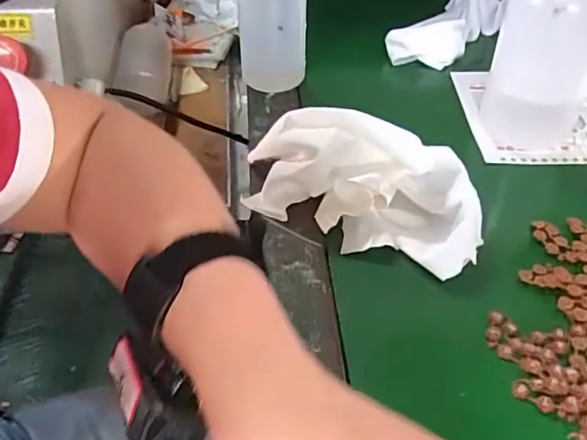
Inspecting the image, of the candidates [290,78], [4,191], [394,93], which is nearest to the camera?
[4,191]

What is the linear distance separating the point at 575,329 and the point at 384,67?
36.9 cm

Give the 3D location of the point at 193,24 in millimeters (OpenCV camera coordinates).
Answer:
(-154, -302, 845)

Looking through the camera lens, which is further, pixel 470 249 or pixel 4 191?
pixel 470 249

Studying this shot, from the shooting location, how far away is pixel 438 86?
59.0cm

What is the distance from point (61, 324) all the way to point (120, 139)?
1085 millimetres

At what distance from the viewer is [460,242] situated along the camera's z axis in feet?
1.227

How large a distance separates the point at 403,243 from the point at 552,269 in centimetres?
9.7

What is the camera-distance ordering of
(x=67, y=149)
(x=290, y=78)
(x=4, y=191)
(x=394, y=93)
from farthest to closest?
(x=394, y=93) → (x=290, y=78) → (x=67, y=149) → (x=4, y=191)

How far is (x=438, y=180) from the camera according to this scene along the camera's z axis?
1.402ft

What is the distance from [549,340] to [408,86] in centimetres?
35.2

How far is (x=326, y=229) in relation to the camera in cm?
39.8

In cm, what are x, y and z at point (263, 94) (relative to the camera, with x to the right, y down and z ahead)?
(-2.9, -12.1, 52.9)

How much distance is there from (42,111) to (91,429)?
0.960 feet

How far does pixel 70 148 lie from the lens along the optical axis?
0.980 ft

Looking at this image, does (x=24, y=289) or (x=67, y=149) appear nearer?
(x=67, y=149)

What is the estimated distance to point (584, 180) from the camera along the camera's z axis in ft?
1.494

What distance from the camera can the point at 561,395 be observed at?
0.302 meters

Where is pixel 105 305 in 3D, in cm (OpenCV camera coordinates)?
(-43.2, 19.6, 126.1)

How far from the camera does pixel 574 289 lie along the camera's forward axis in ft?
1.158

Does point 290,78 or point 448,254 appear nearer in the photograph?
point 448,254

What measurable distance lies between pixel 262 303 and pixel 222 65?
1.919 ft

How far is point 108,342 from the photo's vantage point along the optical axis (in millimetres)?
1209
